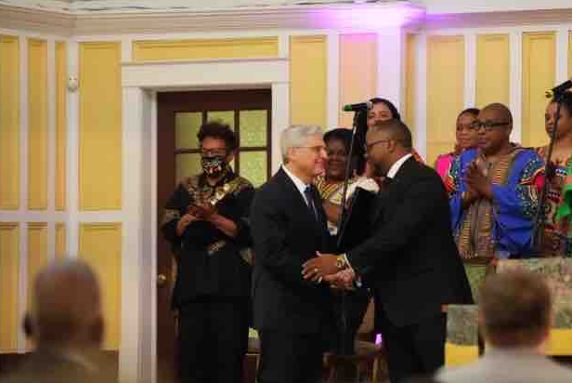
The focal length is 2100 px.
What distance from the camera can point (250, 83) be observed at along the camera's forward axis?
1417 cm

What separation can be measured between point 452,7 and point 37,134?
122 inches

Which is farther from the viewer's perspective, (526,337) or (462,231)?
(462,231)

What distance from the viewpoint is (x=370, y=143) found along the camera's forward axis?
959 cm

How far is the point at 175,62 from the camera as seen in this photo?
14.4 meters

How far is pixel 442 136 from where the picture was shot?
44.1ft

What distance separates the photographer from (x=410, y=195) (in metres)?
9.18

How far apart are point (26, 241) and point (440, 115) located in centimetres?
298

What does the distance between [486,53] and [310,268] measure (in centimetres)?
446

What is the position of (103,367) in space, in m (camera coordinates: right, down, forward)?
(-0.20, 0.19, 2.27)

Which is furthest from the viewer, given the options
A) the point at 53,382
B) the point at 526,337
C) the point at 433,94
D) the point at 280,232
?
the point at 433,94

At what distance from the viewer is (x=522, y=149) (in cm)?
1046

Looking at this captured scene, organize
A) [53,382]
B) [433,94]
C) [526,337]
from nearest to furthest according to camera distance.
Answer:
[53,382], [526,337], [433,94]

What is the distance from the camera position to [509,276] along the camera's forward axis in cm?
484

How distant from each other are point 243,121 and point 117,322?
5.43 feet

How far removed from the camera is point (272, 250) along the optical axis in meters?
9.56

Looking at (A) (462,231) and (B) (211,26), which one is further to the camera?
(B) (211,26)

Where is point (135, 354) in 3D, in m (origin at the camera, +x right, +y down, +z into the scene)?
(-1.04, 1.12, 14.47)

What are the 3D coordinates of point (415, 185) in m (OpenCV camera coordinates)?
(0.57, -0.03, 9.23)

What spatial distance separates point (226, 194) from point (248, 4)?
2479 millimetres

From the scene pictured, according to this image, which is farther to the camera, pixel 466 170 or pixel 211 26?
pixel 211 26

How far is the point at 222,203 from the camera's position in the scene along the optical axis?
1204 cm

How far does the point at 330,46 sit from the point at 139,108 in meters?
1.46
